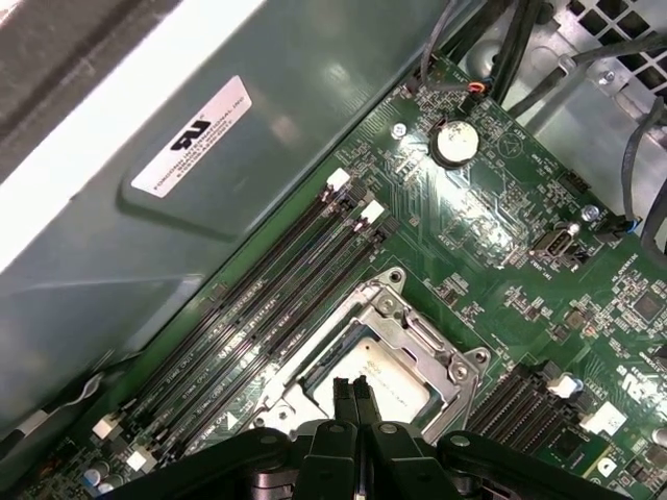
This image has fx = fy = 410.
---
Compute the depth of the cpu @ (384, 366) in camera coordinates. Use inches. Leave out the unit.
7.5

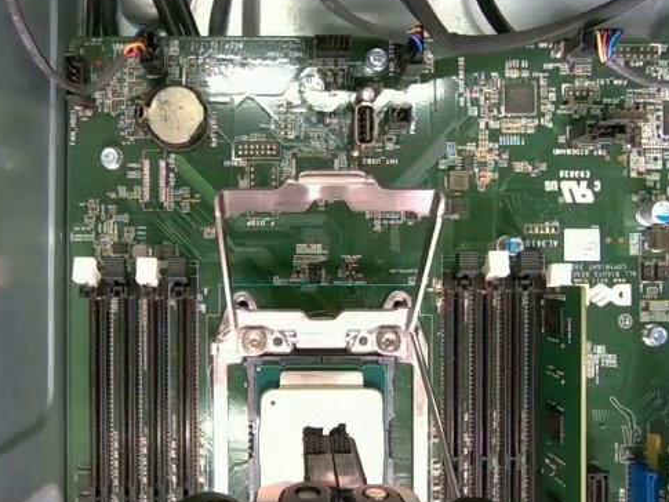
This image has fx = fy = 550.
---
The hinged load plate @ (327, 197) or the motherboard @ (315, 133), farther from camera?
motherboard

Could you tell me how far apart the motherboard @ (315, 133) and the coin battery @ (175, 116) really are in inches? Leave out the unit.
1.9

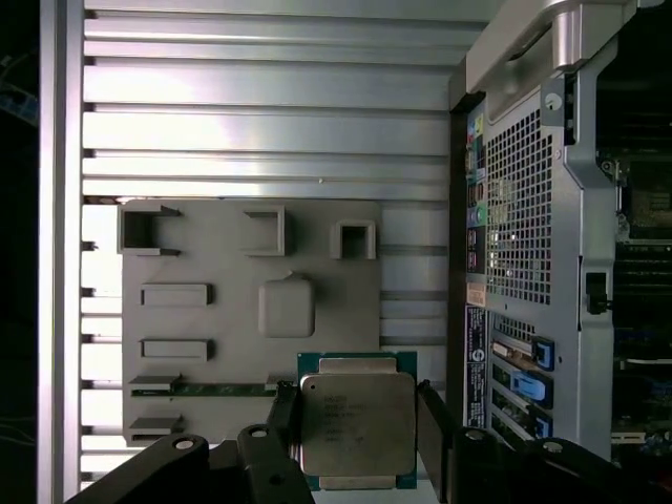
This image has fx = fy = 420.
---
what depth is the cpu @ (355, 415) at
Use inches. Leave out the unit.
5.9

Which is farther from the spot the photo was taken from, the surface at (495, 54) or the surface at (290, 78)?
surface at (290, 78)

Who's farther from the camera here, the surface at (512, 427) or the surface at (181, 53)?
surface at (181, 53)

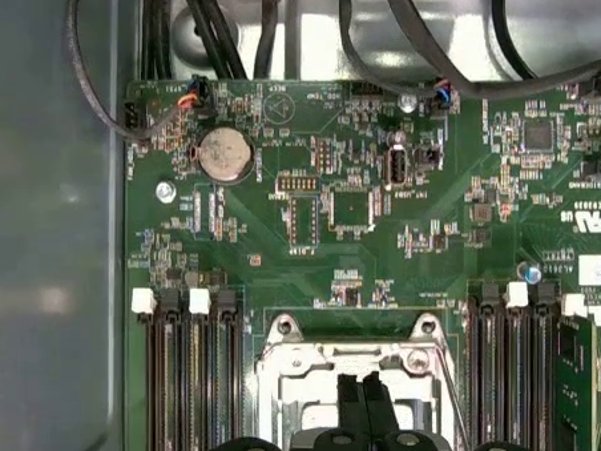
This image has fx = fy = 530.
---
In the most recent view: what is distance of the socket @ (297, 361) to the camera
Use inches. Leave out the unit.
8.0

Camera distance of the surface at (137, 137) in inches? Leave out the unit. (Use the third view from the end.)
7.6

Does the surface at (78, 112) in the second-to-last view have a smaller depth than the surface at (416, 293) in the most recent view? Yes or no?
no

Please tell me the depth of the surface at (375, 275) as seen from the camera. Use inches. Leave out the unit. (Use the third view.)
14.1

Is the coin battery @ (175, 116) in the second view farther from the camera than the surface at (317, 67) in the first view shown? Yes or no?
yes

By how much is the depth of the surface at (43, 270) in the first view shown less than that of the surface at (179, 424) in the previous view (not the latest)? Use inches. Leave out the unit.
10.7

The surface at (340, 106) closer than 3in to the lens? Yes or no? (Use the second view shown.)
no

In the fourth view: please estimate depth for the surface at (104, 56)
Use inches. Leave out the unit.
7.7

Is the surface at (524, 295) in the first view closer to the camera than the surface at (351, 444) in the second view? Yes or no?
no

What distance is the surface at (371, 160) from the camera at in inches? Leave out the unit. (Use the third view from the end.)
7.8

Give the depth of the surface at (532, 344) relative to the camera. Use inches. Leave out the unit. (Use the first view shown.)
7.8

